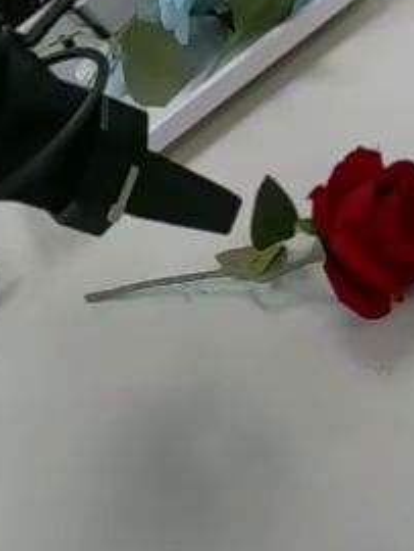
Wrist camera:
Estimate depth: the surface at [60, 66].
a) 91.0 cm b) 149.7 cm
a

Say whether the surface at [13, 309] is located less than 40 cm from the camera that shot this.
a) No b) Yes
a

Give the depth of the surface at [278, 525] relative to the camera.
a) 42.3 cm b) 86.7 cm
a

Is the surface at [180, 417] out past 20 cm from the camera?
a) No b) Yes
b

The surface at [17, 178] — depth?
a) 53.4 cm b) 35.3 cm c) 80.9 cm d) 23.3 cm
b

